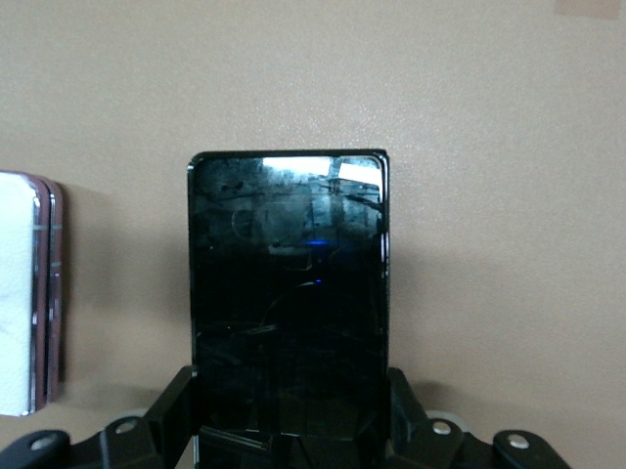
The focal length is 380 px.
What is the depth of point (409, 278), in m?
0.144
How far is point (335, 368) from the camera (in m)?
0.133
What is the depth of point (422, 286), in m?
0.144
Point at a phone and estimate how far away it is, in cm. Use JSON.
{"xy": [290, 225], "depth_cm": 13.0}
